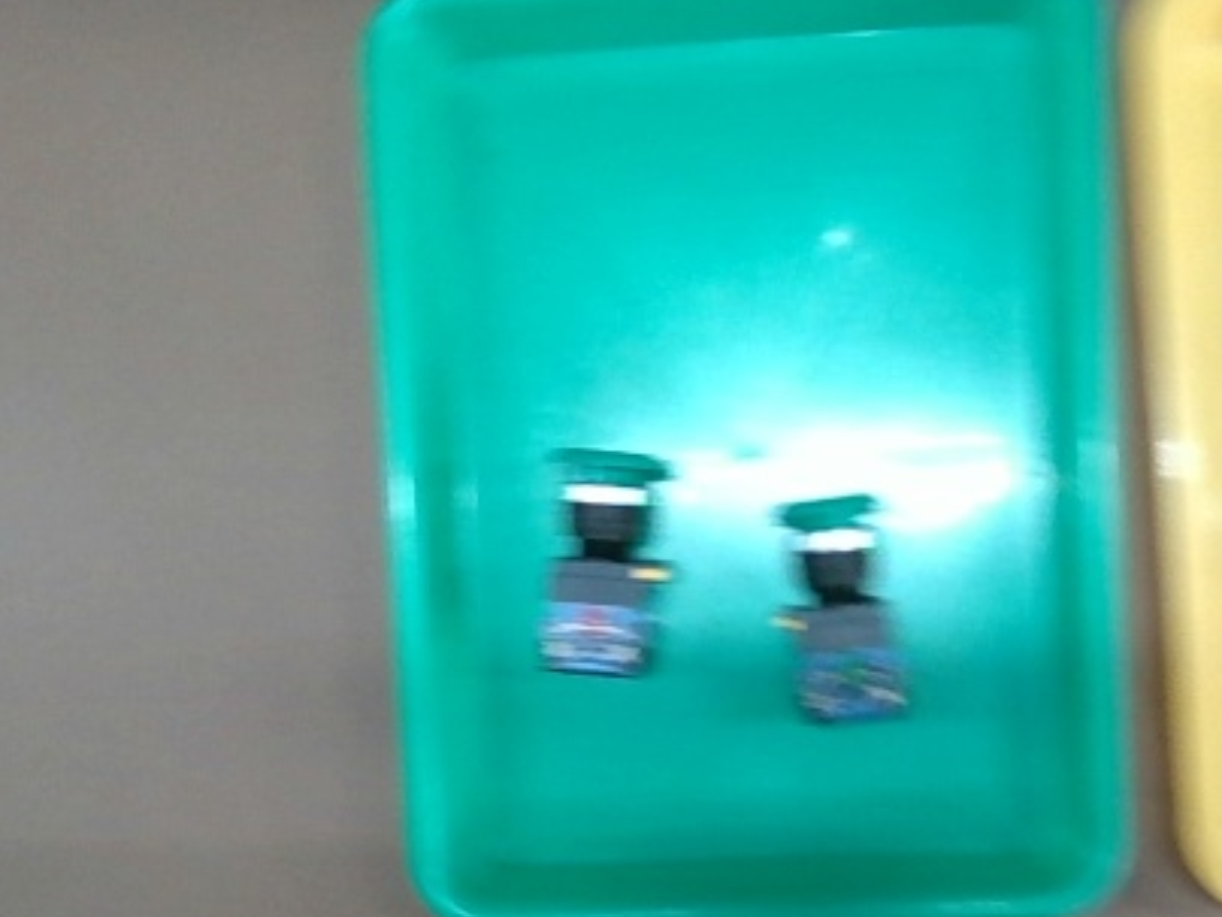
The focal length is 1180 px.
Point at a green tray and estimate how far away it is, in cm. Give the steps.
Position in the image: (745, 216)
Opposite edges: (388, 450), (1117, 423)
Size in pixels = √((1117 - 388)² + (450 - 423)²) = 729 px
True size ≈ 25.4 cm
Depth = focal length · true size / size in pixels = 1180 · 25.4 / 729 = 41.1 cm
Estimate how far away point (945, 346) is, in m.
0.420
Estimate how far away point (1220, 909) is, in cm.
42.6
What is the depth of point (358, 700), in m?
0.438
